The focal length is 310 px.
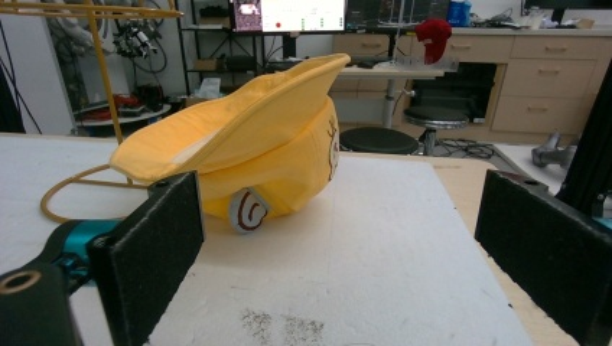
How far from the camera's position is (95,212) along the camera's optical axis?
0.990 ft

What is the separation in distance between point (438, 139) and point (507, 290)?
260.6cm

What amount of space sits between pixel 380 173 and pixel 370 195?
6.4 cm

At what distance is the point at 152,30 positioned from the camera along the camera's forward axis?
282.0 centimetres

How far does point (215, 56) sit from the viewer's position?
325.4cm

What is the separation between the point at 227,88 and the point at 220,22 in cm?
65.7

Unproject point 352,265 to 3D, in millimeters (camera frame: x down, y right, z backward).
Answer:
(72, 36, -240)

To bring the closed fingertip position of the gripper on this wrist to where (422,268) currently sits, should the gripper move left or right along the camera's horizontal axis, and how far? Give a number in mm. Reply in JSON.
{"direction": "right", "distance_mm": 79}

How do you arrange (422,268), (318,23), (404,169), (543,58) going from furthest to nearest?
1. (543,58)
2. (318,23)
3. (404,169)
4. (422,268)

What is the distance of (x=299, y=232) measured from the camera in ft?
0.91

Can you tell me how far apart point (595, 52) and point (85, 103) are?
3.92 m

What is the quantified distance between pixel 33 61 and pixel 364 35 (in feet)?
7.21

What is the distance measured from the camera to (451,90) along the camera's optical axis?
2.52 meters

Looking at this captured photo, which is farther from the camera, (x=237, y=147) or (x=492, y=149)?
(x=492, y=149)

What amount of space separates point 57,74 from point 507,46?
314.0 cm

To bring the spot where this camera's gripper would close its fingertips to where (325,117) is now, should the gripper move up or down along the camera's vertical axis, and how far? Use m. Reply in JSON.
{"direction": "up", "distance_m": 0.050}

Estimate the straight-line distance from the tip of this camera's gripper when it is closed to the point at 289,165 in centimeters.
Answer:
12.8

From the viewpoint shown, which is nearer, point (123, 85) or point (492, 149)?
point (492, 149)

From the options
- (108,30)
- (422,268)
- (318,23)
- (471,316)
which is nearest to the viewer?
(471,316)

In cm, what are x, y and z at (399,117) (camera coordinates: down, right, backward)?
(-44.8, 76.0, -256.5)

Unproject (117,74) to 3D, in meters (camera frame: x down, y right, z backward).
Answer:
(-0.859, -1.650, -2.726)

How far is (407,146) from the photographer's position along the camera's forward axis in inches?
46.35

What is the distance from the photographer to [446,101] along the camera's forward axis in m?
2.53

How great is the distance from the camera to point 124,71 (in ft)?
9.77

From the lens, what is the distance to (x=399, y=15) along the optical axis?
1.59 meters

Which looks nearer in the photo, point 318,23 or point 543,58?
point 318,23

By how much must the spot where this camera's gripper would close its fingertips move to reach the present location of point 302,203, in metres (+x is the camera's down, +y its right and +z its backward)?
(0.021, -0.012, -0.161)
